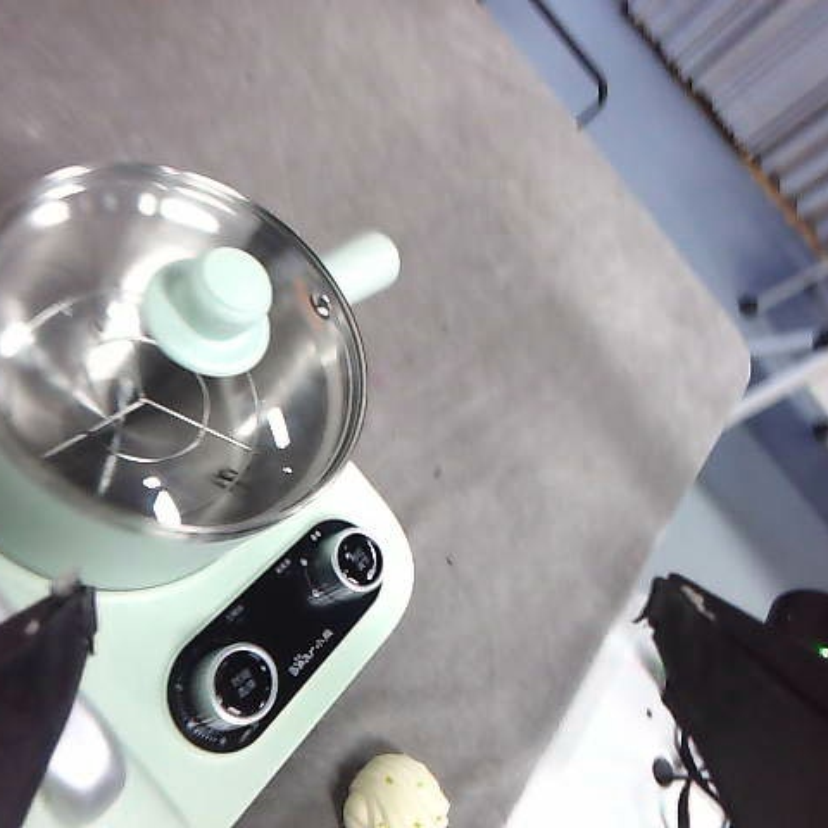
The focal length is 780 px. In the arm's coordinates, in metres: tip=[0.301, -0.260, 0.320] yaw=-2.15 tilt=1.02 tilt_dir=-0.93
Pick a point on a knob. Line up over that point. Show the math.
Knob: at (233, 689)
Going straight down, the gripper lands at: (116, 767)
Offset right in the picture ~ 0.052 m
Offset up in the picture ~ 0.039 m
Picture right, in the arm's axes = (cos(yaw), sin(yaw)) = (cos(-2.15), sin(-2.15)) = (-0.547, -0.837)
Picture up, in the arm's axes = (-sin(yaw), cos(yaw)) = (0.837, -0.547)
Move = offset right * picture right + offset up * picture up = 0.052 * (-0.547, -0.837) + 0.039 * (0.837, -0.547) = (0.004, -0.065) m
Target = tip + move = (0.301, -0.260) + (0.004, -0.065) = (0.305, -0.325) m
Length of the move = sqrt(0.004**2 + (-0.065)**2) = 0.065 m
Lined up to begin with (within 0.02 m)? 0.065 >= 0.02, so no
